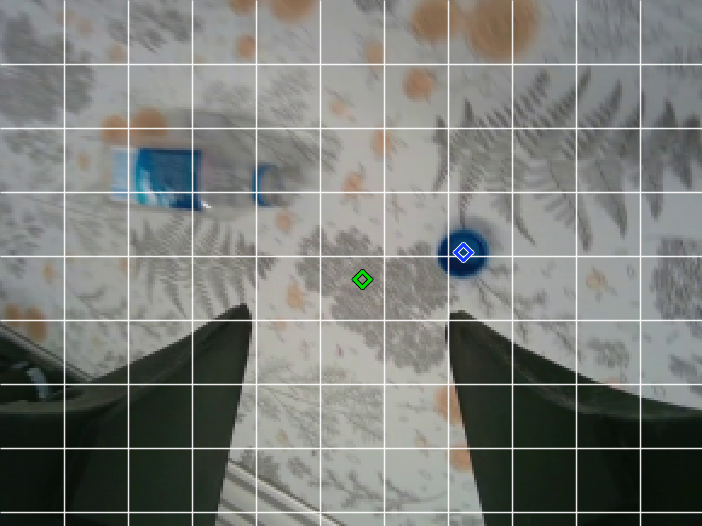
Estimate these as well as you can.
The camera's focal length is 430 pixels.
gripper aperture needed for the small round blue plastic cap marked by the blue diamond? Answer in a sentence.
I'd put it at 3.1 cm.
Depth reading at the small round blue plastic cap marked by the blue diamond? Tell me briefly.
27.4 cm, roughly.
